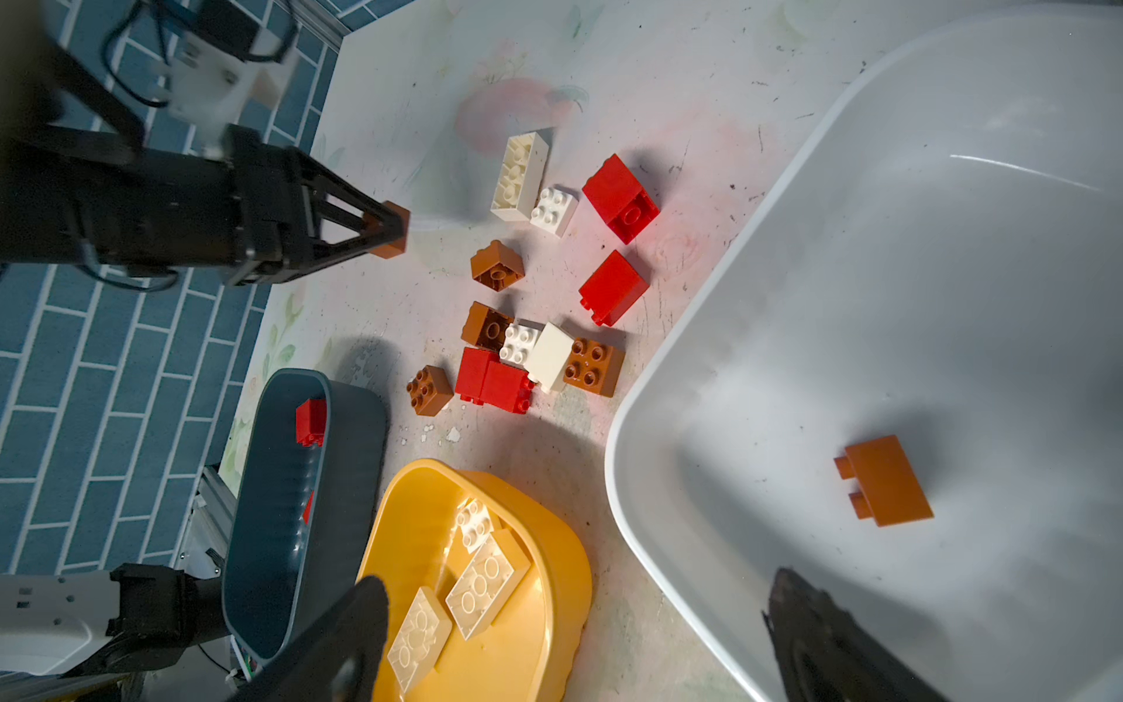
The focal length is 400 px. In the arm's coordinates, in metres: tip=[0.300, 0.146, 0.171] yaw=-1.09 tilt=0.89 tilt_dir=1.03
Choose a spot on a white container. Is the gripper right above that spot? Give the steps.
White container: pixel (910, 300)
Going straight down, the gripper lands at: (720, 525)
Gap right in the picture ≈ 0.102 m
Gap up in the picture ≈ 0.102 m
Picture right, in the arm's axes = (cos(yaw), sin(yaw)) = (cos(-1.09), sin(-1.09)) = (0.462, -0.887)
Picture up, in the arm's axes = (-sin(yaw), cos(yaw)) = (0.887, 0.462)
Move = gap right × picture right + gap up × picture up = 0.102 × (0.462, -0.887) + 0.102 × (0.887, 0.462) = (0.138, -0.043) m
Goal = tip + move = (0.300, 0.146) + (0.138, -0.043) = (0.438, 0.103) m
Length of the move = √(0.138² + (-0.043)²) = 0.145 m
Lined up (within 0.02 m)? 0.145 ≥ 0.02, so no
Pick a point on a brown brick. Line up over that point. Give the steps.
Brown brick: pixel (594, 361)
Going straight down, the gripper lands at: (720, 525)
Gap right in the picture ≈ -0.067 m
Gap up in the picture ≈ 0.096 m
Picture right, in the arm's axes = (cos(yaw), sin(yaw)) = (cos(-1.09), sin(-1.09)) = (0.462, -0.887)
Picture up, in the arm's axes = (-sin(yaw), cos(yaw)) = (0.887, 0.462)
Move = gap right × picture right + gap up × picture up = -0.067 × (0.462, -0.887) + 0.096 × (0.887, 0.462) = (0.054, 0.104) m
Goal = tip + move = (0.300, 0.146) + (0.054, 0.104) = (0.354, 0.250) m
Length of the move = √(0.054² + 0.104²) = 0.117 m
Already lined up (within 0.02 m)? 0.117 ≥ 0.02, so no
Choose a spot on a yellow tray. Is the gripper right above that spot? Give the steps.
Yellow tray: pixel (516, 661)
Going straight down, the gripper lands at: (720, 525)
Gap right in the picture ≈ -0.150 m
Gap up in the picture ≈ -0.092 m
Picture right, in the arm's axes = (cos(yaw), sin(yaw)) = (cos(-1.09), sin(-1.09)) = (0.462, -0.887)
Picture up, in the arm's axes = (-sin(yaw), cos(yaw)) = (0.887, 0.462)
Move = gap right × picture right + gap up × picture up = -0.150 × (0.462, -0.887) + (-0.092) × (0.887, 0.462) = (-0.151, 0.091) m
Goal = tip + move = (0.300, 0.146) + (-0.151, 0.091) = (0.149, 0.237) m
Length of the move = √((-0.151)² + 0.091²) = 0.176 m
Lined up (within 0.02 m)? 0.176 ≥ 0.02, so no
